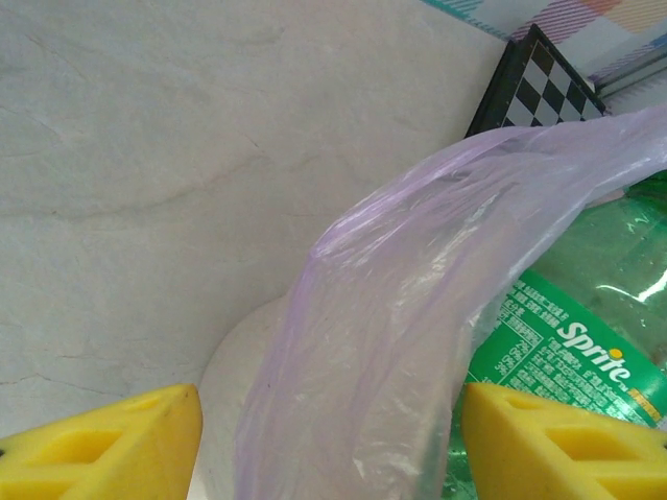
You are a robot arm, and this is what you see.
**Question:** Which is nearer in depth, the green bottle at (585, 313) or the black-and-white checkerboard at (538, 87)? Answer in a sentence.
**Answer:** Of the green bottle at (585, 313) and the black-and-white checkerboard at (538, 87), the shallower in depth is the green bottle.

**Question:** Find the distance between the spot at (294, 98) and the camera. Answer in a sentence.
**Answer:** Measured from the camera, the spot at (294, 98) is 42.4 centimeters away.

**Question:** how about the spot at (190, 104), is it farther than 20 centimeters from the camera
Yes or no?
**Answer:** Yes.

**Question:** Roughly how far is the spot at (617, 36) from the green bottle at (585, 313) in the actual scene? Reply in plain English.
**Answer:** Straight-line distance, the spot at (617, 36) to the green bottle at (585, 313): 75.6 centimeters.

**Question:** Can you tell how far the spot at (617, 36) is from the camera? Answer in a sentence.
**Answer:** The camera sees the spot at (617, 36) at a depth of 64.3 centimeters.

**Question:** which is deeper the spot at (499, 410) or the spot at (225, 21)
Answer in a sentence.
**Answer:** In this photo, of the spot at (499, 410) and the spot at (225, 21), the more distant one is the spot at (225, 21).

